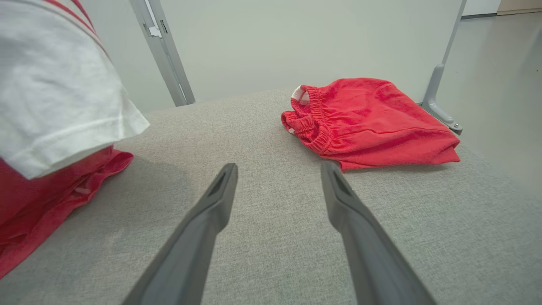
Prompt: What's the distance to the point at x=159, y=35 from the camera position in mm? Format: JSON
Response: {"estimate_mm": 584}

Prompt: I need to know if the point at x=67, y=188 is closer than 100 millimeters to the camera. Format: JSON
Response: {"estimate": false}

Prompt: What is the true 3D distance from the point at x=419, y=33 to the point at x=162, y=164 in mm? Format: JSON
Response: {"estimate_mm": 908}

